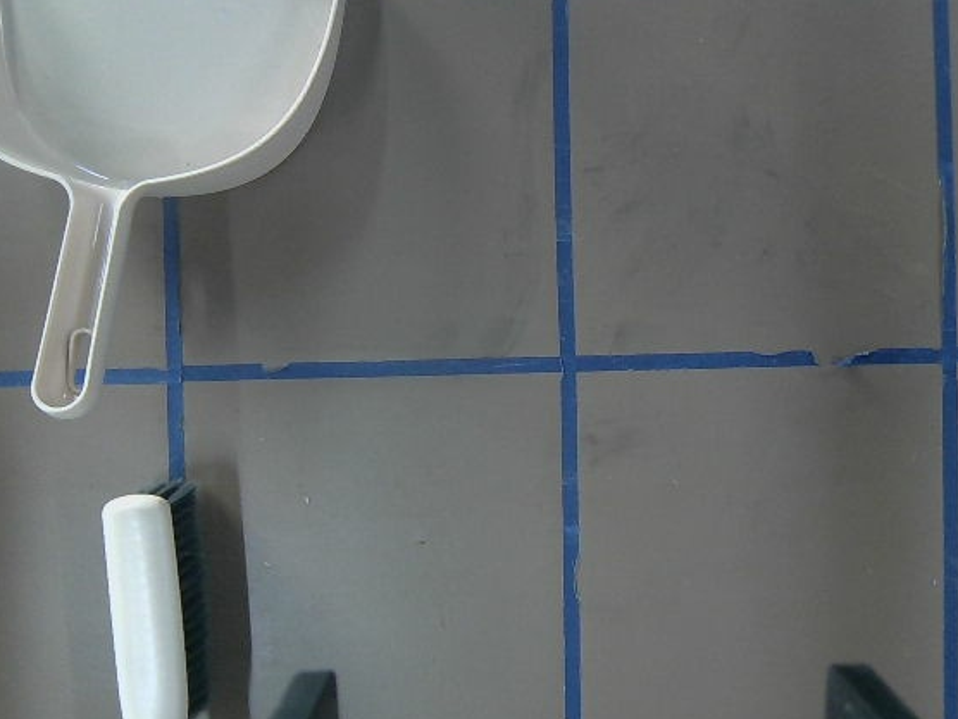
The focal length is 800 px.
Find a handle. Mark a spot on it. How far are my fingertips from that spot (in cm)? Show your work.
Where the fingertips would meet: at (579, 690), depth: about 16.0 cm
Handle: at (95, 233), depth: about 42.9 cm
Ahead = object depth - fingertip depth = 42.9 - 16.0 = 26.9 cm
Right of the fingertips: about -24.3 cm
Down from the fingertips: about -14.5 cm
Straight-line distance = sqrt(ahead^2 + right^2 + down^2) = sqrt(26.9^2 + (-24.3)^2 + (-14.5)^2) = 39.0 cm
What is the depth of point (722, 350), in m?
0.494
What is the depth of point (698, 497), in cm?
49.6
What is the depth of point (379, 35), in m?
0.489
